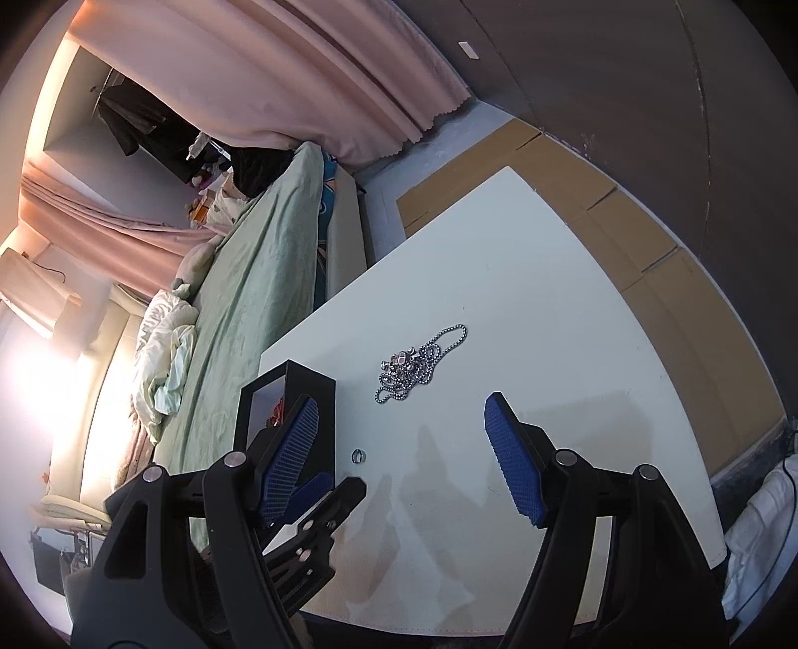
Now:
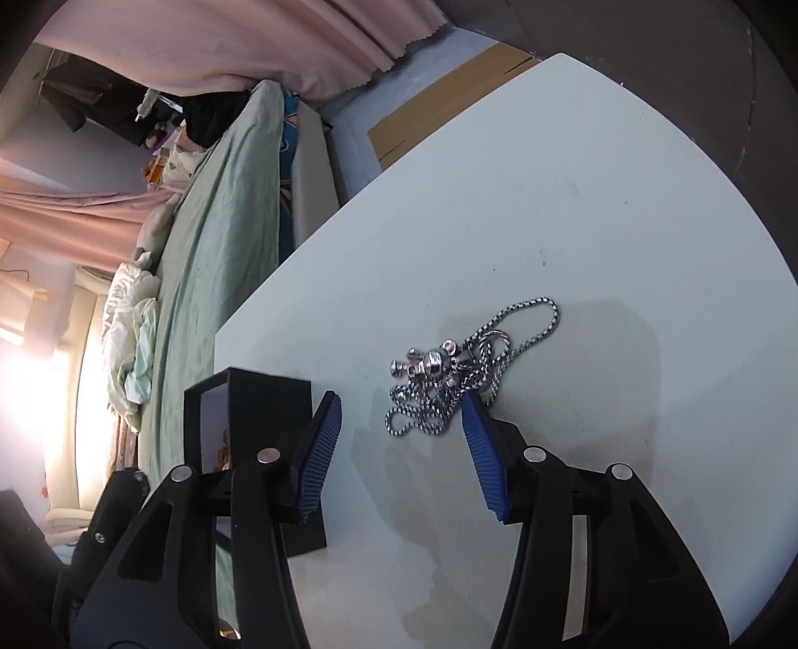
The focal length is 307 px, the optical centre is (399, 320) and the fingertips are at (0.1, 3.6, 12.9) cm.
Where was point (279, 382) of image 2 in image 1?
[319, 378]
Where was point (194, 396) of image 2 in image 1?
[249, 393]
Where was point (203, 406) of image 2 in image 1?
[253, 403]
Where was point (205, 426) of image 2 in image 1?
[253, 419]
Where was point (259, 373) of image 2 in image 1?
[305, 367]
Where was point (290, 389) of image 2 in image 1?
[324, 384]
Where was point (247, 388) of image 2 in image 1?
[298, 379]
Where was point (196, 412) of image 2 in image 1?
[248, 408]
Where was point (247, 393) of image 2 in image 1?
[298, 383]
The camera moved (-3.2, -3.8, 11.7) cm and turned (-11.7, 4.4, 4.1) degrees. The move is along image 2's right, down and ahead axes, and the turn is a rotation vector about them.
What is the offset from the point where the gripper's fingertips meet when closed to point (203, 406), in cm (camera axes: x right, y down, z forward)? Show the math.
Same point in image 1: (253, 403)
Lens distortion: too large to triangulate
Depth ≈ 20.5 cm
Right of the camera ≈ -15.9 cm
Down from the camera ≈ 7.0 cm
Offset = (right, down, depth) - fingertips = (-15.9, 7.0, 20.5) - (0.1, 3.6, 12.9) = (-16.0, 3.4, 7.6) cm
If I closed now, would that point be between the fingertips? no
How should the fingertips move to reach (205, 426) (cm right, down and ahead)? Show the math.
Same point in image 1: (253, 419)
Lens distortion: too large to triangulate
Depth ≈ 20.1 cm
Right of the camera ≈ -15.7 cm
Down from the camera ≈ 8.6 cm
Offset = (right, down, depth) - fingertips = (-15.7, 8.6, 20.1) - (0.1, 3.6, 12.9) = (-15.8, 5.0, 7.2) cm
If I closed now, would that point be between the fingertips? no
